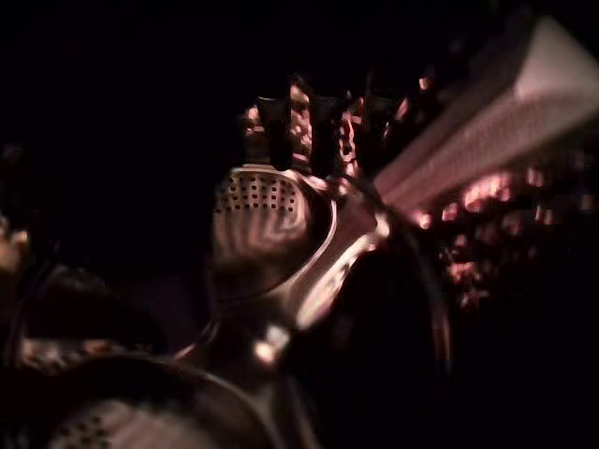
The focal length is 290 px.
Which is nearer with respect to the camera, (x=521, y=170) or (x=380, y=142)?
(x=521, y=170)

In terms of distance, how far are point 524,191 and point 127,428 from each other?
9.8cm

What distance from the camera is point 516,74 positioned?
0.214 ft

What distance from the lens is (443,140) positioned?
3.04 inches

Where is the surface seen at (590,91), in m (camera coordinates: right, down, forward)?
(0.067, -0.033, 0.064)

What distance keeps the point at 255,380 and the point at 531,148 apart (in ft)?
0.28

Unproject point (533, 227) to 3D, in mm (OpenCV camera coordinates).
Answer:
(55, -2, 66)

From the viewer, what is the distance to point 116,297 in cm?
7.9

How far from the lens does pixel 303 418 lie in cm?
7.8

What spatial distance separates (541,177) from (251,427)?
8.6 cm

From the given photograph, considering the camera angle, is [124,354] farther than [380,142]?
No

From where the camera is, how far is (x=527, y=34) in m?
0.07

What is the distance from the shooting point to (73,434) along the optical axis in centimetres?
5.6

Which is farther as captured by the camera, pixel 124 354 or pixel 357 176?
pixel 357 176

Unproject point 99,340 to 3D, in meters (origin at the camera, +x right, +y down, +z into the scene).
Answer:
(-0.044, 0.024, 0.071)

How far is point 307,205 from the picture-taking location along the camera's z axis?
105 millimetres

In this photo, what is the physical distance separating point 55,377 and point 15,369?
1.0 cm

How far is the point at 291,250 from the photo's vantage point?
102 millimetres

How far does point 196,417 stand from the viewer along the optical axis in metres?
0.06

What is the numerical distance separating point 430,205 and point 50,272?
10.1 centimetres

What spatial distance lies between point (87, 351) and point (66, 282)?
2.0 centimetres
